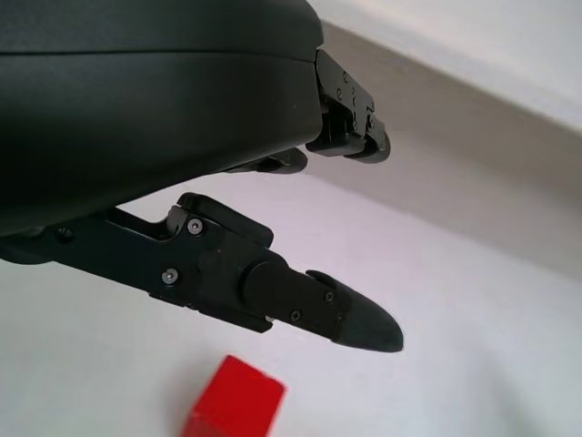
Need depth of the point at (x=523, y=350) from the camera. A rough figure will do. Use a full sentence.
The camera sees the point at (x=523, y=350) at a depth of 0.44 m.
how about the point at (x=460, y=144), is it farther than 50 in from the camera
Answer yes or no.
no
